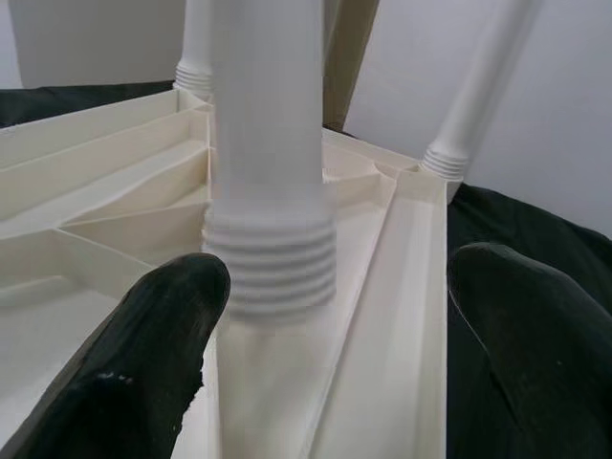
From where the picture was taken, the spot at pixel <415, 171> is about 42.0 centimeters away.
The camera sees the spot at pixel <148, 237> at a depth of 23.3 centimeters.
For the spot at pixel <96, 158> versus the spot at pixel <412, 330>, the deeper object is the spot at pixel <96, 158>.
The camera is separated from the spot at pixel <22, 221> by 22.4 centimeters.
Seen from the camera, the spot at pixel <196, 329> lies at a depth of 7.7 centimeters.
